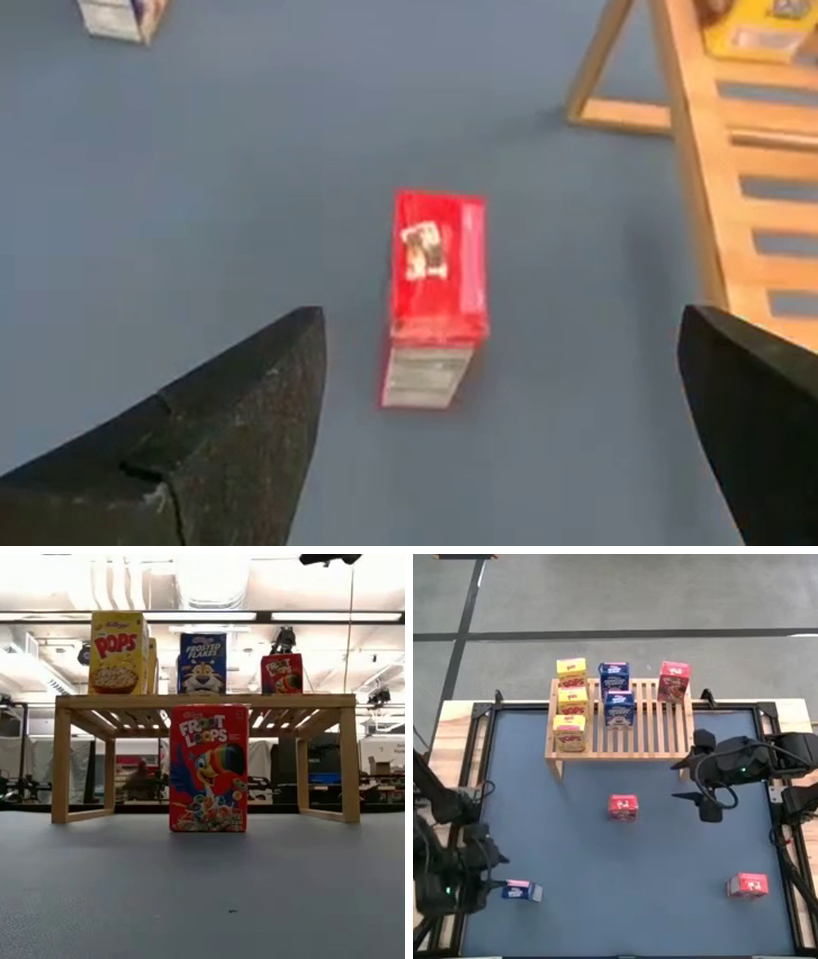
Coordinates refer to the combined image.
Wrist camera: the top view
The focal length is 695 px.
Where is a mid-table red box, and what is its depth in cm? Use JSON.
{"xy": [432, 298], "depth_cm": 29.4}
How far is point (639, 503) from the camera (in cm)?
38.7
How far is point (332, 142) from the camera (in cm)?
47.6
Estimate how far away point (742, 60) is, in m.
0.330
